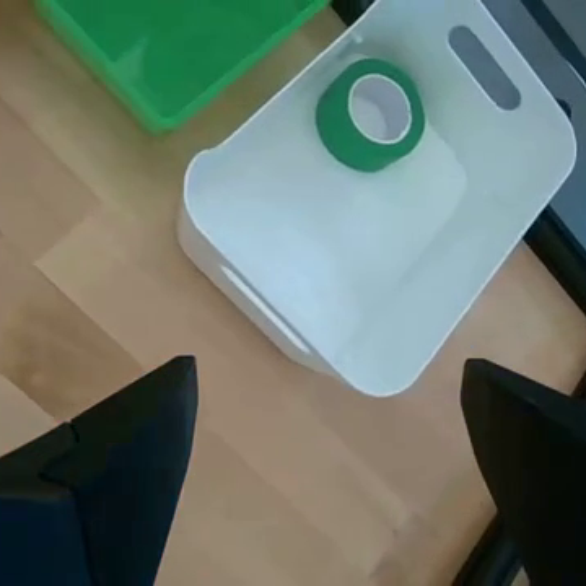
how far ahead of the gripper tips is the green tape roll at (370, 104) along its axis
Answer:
About 23.9 cm.
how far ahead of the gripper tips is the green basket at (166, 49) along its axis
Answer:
About 22.5 cm.
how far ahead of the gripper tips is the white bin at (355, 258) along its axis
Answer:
About 21.5 cm.
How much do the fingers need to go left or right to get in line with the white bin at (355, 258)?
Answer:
Right 3.2 cm.
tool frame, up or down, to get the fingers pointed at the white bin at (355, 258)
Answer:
Down.
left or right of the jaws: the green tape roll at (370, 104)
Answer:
Right.
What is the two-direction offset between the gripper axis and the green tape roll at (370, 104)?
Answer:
Right 4.0 cm, then up 4.9 cm.
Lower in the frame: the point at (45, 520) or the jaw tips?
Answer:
The point at (45, 520).
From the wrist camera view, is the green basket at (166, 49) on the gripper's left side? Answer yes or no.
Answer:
Yes.
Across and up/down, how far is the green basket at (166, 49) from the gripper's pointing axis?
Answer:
Left 7.7 cm, then up 7.9 cm.
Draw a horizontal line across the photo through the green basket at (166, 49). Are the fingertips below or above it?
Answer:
Below.
